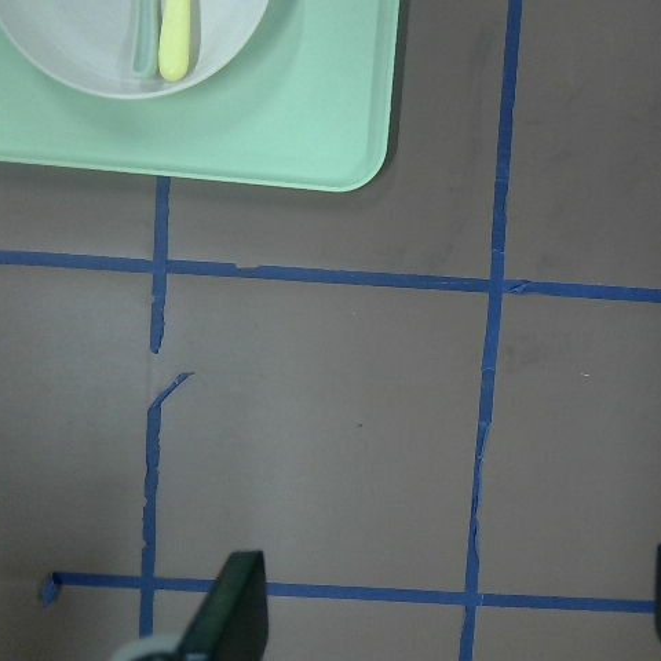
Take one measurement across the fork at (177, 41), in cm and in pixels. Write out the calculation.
True span ≈ 2.4 cm
Endpoints: (159, 41), (193, 41)
Apparent span = 193 − 159 = 34 px
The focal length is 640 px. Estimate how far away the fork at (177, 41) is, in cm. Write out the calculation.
Depth = focal length × true span / apparent span = 640 × 2.4 / 34 = 45.2 cm
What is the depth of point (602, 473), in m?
0.482
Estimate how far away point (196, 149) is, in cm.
45.6
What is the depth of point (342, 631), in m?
0.486
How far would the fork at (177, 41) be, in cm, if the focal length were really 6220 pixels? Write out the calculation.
Depth = focal length × true span / apparent span = 6220 × 2.4 / 34 = 439.1 cm
